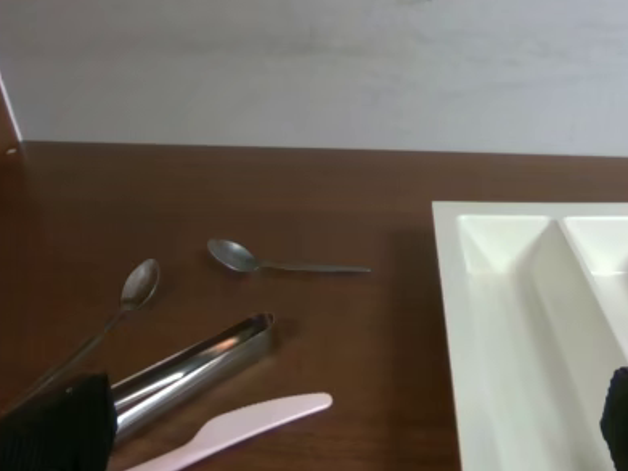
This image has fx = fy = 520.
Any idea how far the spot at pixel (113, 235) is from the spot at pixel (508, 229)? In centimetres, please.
Looks like 35.3 cm.
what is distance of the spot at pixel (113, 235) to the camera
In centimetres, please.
50.2 cm.
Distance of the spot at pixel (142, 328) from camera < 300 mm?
No.
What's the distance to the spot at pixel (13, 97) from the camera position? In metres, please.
About 0.697 m from the camera.
